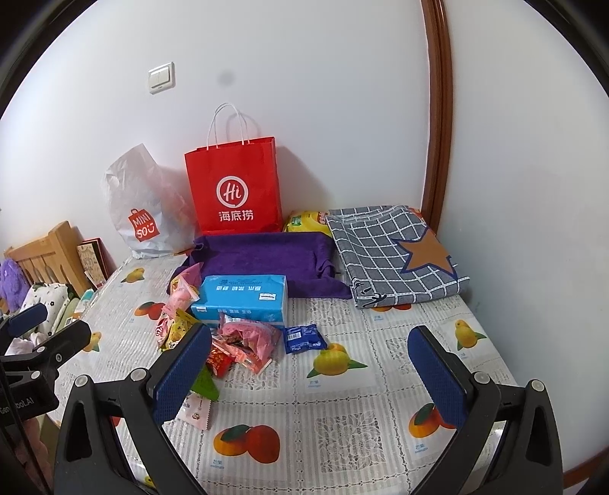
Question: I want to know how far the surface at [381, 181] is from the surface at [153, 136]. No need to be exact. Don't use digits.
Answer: Seventy-two centimetres.

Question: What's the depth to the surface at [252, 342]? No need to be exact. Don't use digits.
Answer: Thirty-one centimetres.

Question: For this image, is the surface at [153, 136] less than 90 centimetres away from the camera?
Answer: Yes.

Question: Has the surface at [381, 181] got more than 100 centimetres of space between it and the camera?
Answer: No.

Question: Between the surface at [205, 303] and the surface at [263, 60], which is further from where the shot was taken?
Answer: The surface at [263, 60].

